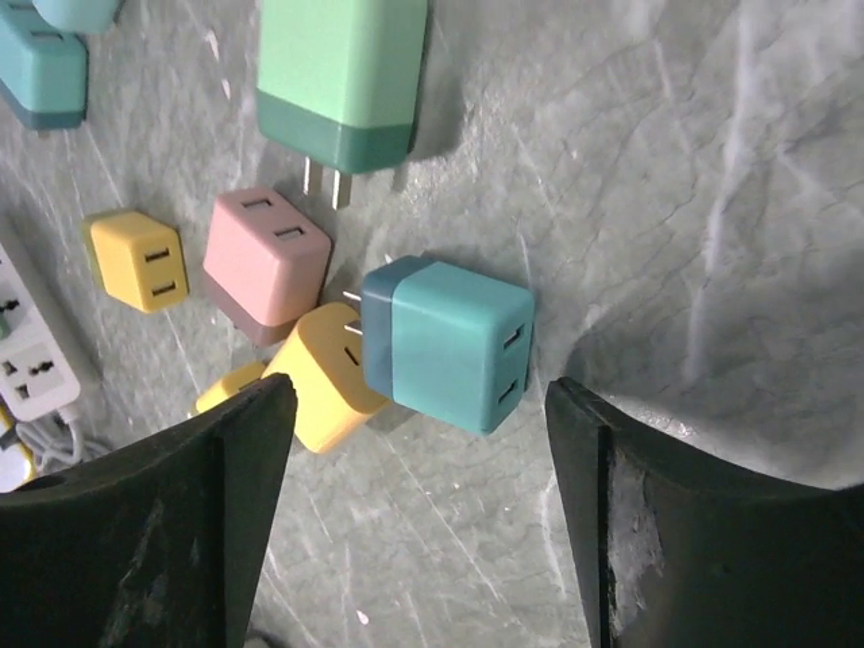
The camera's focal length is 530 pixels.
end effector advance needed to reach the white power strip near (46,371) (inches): 5.2
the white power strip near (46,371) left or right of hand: left
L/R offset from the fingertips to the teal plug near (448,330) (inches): right by 0.2
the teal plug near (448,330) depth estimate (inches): 5.5
